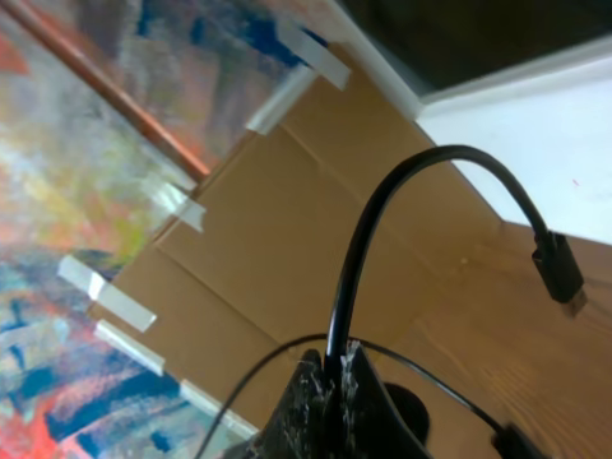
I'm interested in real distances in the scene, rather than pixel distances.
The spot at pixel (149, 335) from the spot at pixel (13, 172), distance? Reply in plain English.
My estimate is 435 mm.
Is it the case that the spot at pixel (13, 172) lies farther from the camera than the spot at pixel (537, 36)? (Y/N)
Y
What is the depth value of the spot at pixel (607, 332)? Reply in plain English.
Depth: 620 mm.
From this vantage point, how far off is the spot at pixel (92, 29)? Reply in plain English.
The camera is 836 mm from the spot at pixel (92, 29).
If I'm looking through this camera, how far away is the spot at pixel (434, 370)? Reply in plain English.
Estimated at 854 mm.
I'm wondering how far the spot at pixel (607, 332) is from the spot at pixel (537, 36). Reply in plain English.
That's roughly 458 mm.
